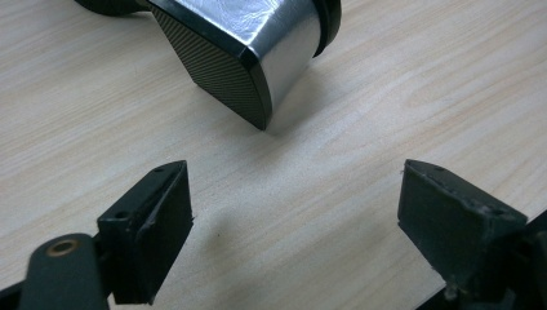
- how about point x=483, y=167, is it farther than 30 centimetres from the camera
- nope
